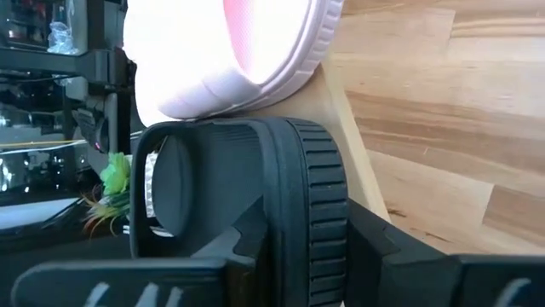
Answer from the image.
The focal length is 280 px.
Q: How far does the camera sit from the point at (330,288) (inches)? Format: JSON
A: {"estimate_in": 3.1}
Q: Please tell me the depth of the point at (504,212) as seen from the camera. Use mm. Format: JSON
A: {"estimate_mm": 200}
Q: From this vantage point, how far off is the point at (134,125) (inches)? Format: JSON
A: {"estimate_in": 39.9}
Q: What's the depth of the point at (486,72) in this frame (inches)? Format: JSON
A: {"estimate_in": 8.1}
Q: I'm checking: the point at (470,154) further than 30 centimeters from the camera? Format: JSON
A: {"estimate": false}
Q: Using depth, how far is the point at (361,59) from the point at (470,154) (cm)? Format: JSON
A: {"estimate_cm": 13.8}
